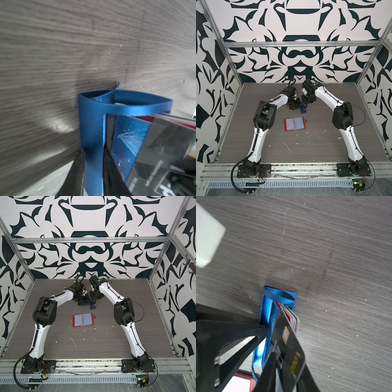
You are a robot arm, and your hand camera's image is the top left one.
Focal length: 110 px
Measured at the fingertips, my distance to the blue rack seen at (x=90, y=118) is 40 mm.
